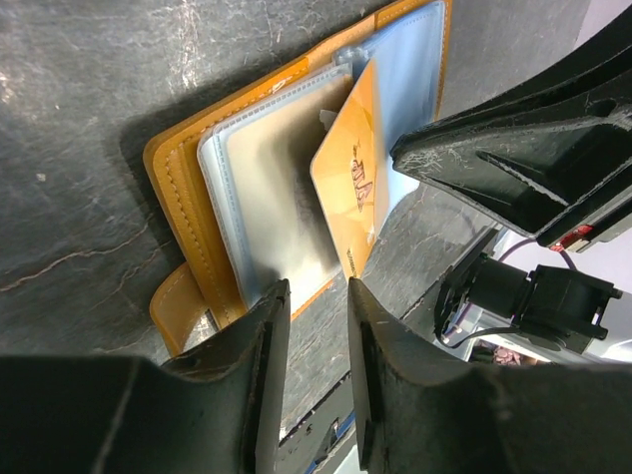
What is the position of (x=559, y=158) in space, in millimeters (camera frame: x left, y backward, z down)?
(-109, -172, -35)

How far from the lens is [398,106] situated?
0.167m

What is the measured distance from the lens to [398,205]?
0.773ft

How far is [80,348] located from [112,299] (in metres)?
0.014

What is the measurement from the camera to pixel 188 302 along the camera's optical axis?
0.119 meters

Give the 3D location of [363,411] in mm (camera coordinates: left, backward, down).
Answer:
(-11, -90, 41)

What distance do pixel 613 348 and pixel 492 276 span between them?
134 mm

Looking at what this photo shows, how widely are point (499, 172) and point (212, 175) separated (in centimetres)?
13.6

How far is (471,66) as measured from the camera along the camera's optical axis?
0.819 feet

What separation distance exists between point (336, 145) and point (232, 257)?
5.0 cm

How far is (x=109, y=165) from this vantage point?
0.088 m

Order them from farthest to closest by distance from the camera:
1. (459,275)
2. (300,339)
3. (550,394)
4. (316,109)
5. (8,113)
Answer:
(459,275)
(300,339)
(316,109)
(8,113)
(550,394)

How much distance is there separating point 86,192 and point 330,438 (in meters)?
0.268

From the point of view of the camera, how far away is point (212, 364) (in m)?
0.073

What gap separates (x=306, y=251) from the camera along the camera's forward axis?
0.152 metres

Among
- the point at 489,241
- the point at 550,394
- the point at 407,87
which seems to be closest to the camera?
the point at 550,394

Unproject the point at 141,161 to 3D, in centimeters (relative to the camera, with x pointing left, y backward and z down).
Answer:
(4.2, -9.4, -1.8)

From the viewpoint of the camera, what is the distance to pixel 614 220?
17.0 centimetres

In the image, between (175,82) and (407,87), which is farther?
(407,87)

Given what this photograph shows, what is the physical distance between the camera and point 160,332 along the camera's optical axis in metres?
0.113

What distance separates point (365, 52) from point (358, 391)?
0.356ft

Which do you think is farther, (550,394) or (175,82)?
(175,82)

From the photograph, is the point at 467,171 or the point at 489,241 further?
the point at 489,241
